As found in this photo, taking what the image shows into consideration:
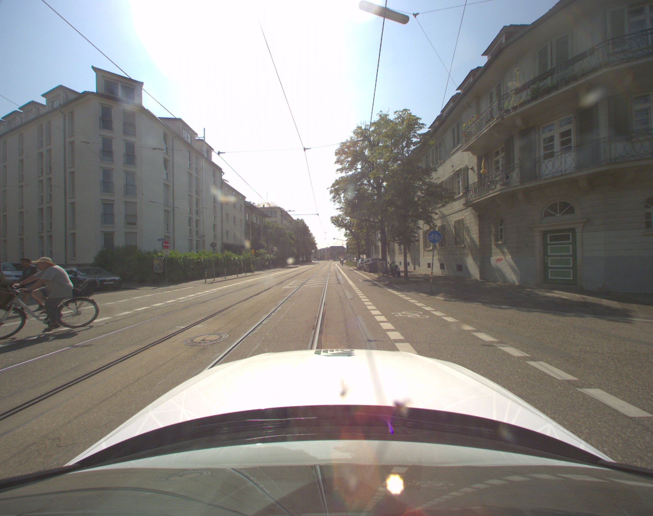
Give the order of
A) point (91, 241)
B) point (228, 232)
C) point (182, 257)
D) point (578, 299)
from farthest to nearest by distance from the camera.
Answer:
point (228, 232), point (91, 241), point (182, 257), point (578, 299)

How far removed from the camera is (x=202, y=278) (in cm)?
2112

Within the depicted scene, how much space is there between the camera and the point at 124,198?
2145 centimetres

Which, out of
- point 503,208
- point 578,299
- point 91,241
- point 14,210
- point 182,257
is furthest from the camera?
point 14,210

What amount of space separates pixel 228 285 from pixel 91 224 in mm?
14991

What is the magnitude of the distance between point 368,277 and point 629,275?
1412 centimetres

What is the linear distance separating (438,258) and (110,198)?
92.2 ft

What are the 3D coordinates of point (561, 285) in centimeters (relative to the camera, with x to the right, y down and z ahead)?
(960, 117, 1017)

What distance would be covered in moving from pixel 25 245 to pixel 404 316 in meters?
38.1

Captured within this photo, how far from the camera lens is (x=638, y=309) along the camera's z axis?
7.00m

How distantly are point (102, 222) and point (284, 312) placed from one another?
2319cm

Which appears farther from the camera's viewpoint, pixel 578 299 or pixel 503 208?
pixel 503 208

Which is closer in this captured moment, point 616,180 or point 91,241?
point 616,180

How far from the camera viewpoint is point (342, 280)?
16.5 metres

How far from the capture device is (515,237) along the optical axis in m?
11.8

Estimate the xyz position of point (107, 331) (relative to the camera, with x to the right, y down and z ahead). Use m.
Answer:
(-5.15, 1.71, 5.63)

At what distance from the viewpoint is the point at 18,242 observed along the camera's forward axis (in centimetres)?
2559

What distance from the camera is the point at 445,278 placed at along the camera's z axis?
15.9 metres

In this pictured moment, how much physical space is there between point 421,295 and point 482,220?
699cm

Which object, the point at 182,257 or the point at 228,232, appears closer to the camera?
the point at 182,257

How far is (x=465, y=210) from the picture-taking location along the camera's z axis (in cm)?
1566

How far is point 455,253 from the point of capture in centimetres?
1705

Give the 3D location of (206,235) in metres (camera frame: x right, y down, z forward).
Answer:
(-17.17, -2.87, 33.64)
